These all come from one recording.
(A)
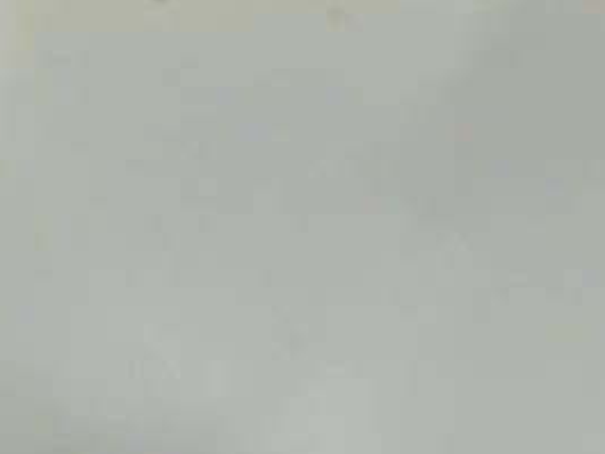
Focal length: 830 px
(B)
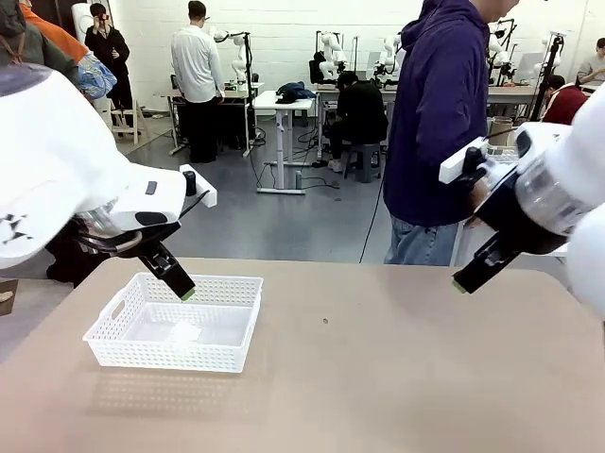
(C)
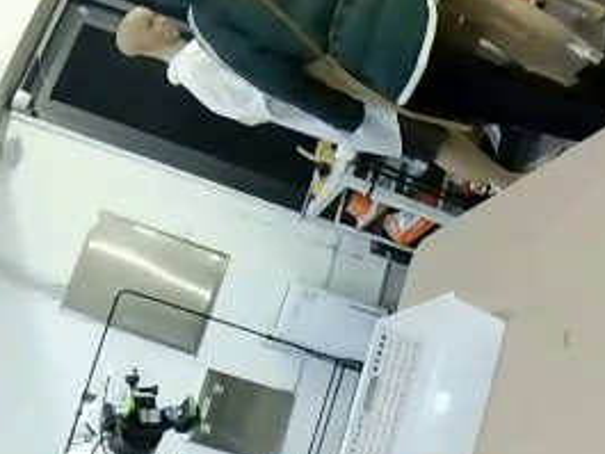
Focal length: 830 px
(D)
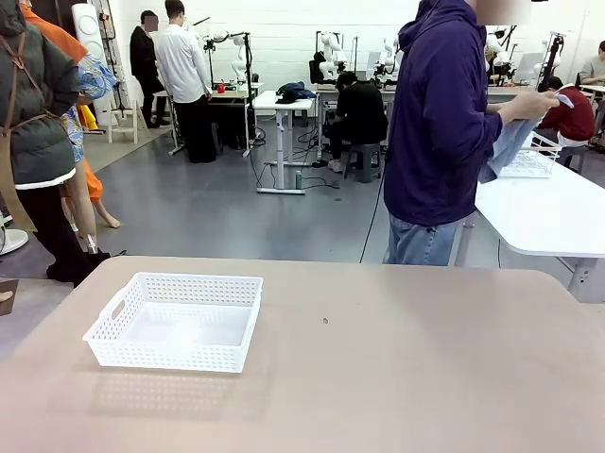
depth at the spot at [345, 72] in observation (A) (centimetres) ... 45.4
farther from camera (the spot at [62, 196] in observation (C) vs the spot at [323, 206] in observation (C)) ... spot at [62, 196] in observation (C)
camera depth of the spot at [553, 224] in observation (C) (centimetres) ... 86.4
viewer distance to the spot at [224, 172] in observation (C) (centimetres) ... 450.6
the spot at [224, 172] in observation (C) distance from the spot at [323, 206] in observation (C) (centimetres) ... 98.8
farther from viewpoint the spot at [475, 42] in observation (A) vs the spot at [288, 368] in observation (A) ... spot at [475, 42] in observation (A)
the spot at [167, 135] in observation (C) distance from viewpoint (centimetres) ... 445.5
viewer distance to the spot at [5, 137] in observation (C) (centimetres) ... 433.8
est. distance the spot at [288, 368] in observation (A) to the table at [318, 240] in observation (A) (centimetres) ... 6.8
